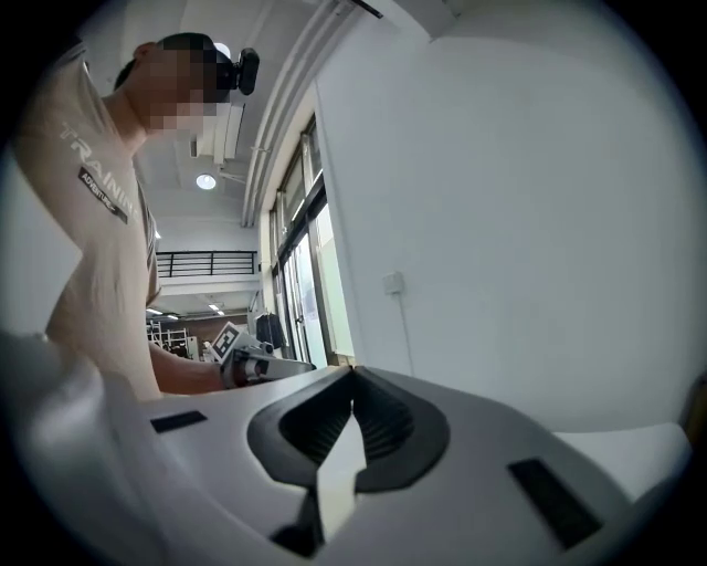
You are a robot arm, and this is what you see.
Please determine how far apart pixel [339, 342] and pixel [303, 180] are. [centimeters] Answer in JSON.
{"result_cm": 234.1}
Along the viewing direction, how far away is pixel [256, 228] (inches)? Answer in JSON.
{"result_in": 211.9}
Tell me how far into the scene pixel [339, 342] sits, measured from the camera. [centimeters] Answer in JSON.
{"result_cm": 167.6}
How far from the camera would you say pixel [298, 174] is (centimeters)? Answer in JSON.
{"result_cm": 306.4}
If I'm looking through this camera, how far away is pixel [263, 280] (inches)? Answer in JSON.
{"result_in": 160.6}
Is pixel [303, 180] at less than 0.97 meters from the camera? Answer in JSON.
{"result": false}
